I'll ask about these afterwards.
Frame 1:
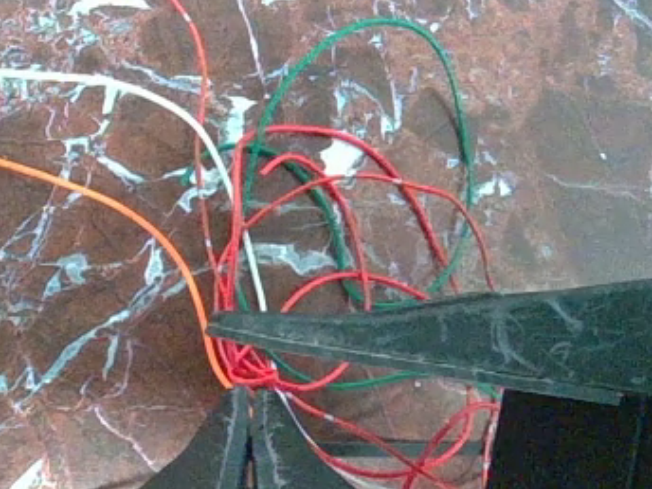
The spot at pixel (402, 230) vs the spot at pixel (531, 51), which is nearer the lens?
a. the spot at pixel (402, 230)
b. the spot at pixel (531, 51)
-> a.
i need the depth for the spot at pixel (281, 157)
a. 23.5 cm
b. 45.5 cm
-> a.
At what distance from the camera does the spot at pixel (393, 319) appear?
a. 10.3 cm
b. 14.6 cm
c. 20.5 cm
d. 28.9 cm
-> b.
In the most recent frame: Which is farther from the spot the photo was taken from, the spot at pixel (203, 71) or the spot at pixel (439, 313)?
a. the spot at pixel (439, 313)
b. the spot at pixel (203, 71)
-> b.
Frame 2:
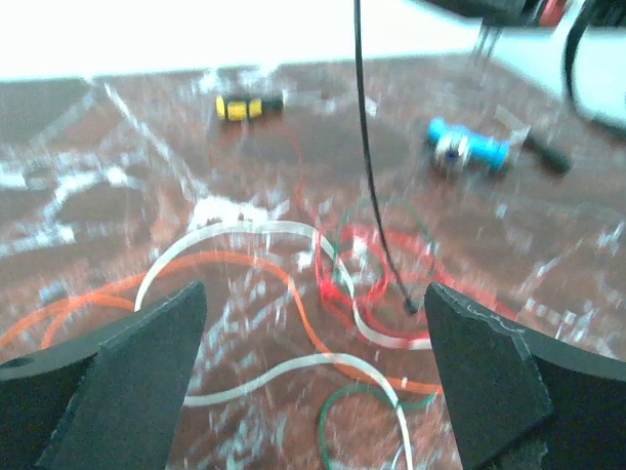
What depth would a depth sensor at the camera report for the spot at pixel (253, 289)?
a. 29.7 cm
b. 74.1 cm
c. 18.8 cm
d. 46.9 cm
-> a.
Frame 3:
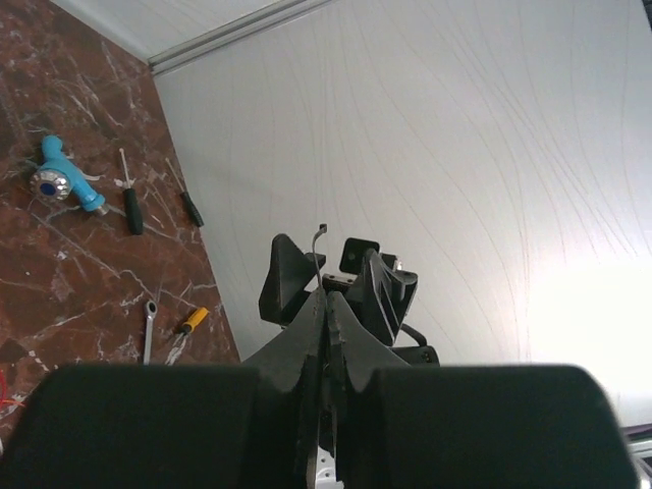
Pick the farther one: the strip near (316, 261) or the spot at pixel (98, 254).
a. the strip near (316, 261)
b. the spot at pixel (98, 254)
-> b.
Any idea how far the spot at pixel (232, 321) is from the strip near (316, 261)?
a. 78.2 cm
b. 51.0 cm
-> b.
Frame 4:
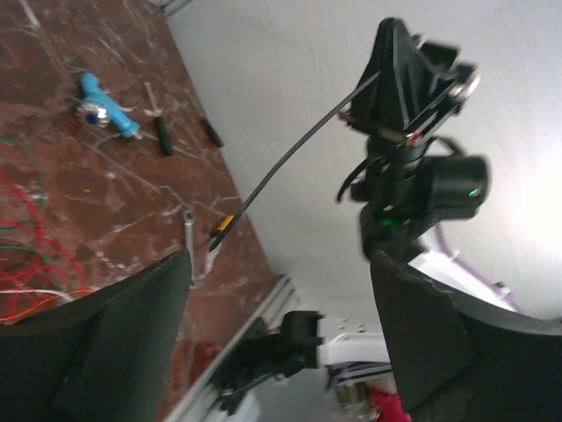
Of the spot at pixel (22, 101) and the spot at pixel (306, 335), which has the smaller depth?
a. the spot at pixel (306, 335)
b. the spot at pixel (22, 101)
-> b.
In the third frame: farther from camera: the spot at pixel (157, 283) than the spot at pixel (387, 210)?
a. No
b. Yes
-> a.
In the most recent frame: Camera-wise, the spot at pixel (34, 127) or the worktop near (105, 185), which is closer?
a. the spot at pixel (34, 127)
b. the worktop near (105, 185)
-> a.
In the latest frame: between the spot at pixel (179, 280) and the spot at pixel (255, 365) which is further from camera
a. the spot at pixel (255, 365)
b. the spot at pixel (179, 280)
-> a.
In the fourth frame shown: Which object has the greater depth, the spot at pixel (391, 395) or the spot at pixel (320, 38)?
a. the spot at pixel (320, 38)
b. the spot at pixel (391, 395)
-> b.
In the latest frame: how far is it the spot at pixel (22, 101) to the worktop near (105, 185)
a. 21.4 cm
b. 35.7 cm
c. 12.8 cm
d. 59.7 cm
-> c.
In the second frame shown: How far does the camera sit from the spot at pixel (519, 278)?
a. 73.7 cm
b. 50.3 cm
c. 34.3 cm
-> c.
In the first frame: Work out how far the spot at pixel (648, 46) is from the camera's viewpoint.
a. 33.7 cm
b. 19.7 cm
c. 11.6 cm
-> a.
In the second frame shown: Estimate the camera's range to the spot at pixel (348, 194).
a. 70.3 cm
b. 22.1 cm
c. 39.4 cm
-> c.
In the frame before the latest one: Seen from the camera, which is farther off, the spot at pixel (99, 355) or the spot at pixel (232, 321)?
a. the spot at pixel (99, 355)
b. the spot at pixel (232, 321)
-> b.
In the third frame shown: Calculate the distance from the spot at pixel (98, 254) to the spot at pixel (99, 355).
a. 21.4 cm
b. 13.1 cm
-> b.
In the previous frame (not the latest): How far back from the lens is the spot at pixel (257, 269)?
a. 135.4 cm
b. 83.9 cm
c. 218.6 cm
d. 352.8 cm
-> b.
